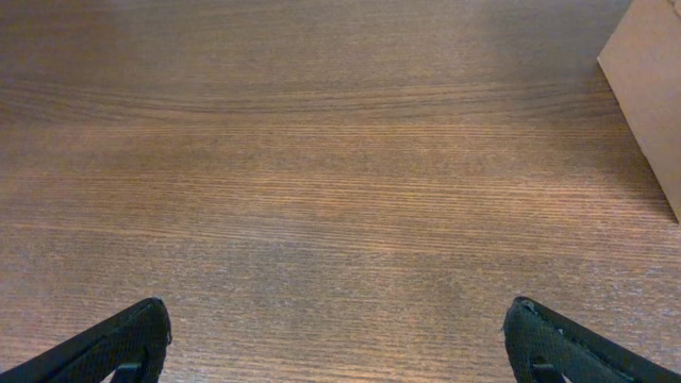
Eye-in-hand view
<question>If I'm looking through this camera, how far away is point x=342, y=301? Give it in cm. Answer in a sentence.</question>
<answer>It's about 19.2 cm away.</answer>
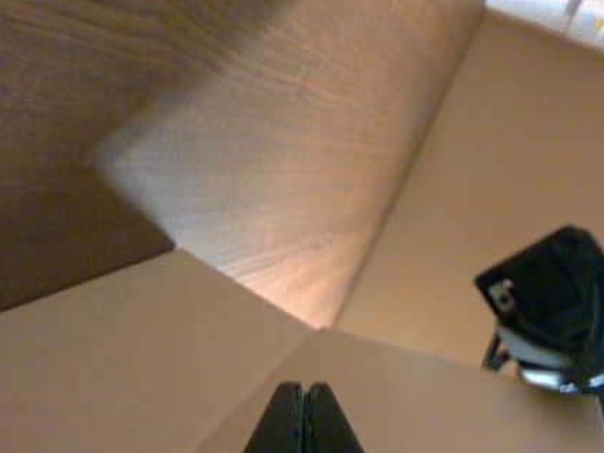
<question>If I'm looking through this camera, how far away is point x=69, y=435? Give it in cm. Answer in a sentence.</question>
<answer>It's about 14.6 cm away.</answer>
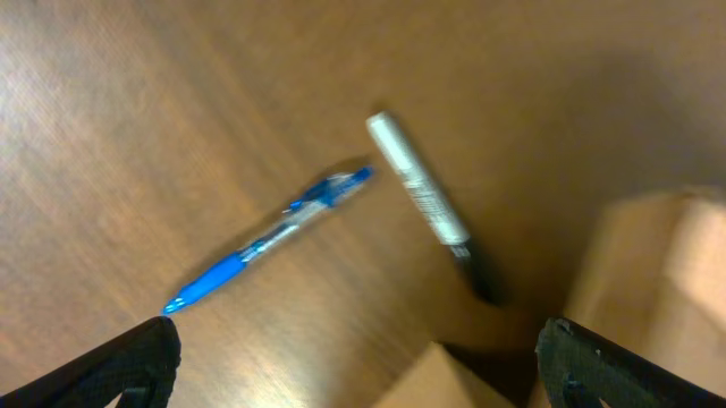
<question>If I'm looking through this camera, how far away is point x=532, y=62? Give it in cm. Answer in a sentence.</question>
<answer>It's about 21.9 cm away.</answer>
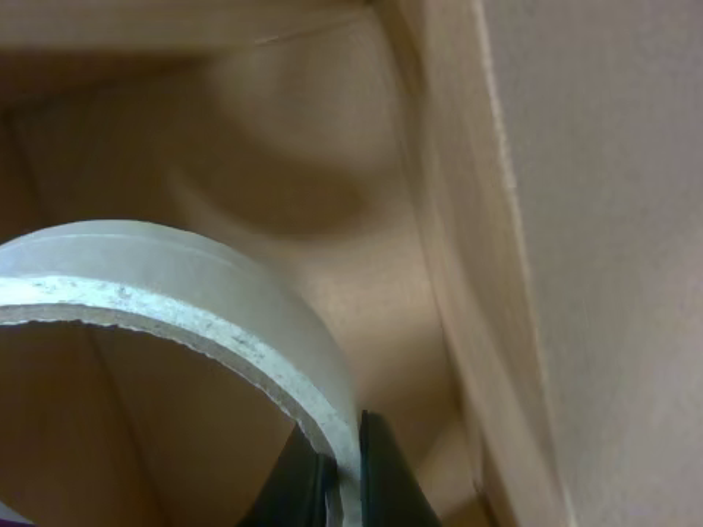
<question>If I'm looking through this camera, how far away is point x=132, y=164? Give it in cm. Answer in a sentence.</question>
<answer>It's about 16.8 cm away.</answer>
